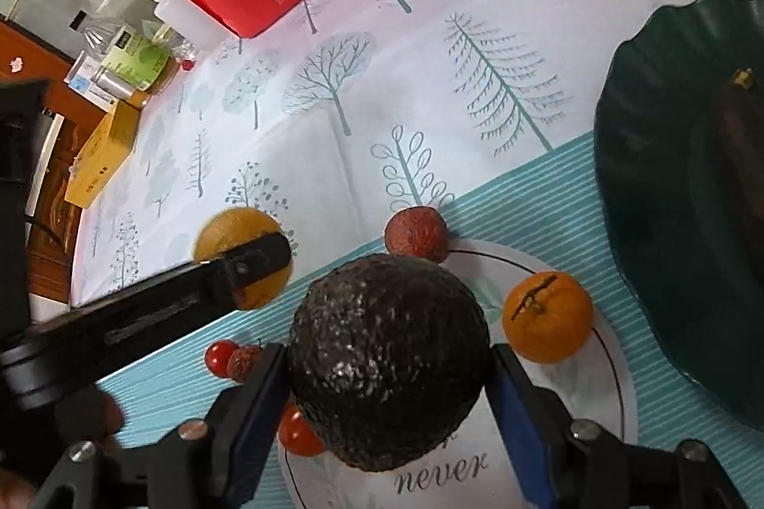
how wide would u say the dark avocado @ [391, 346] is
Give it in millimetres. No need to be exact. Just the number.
59

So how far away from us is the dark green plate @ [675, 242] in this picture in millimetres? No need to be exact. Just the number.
141

